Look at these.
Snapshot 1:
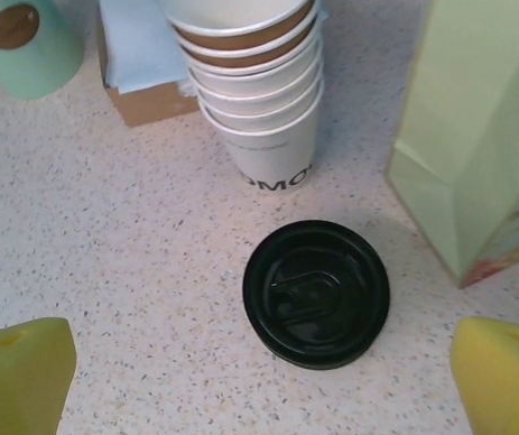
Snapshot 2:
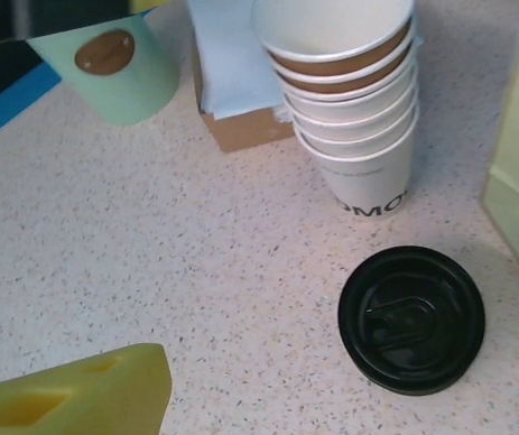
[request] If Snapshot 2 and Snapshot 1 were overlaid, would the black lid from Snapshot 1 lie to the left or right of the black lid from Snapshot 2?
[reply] left
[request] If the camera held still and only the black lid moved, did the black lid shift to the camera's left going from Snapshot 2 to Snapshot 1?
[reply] yes
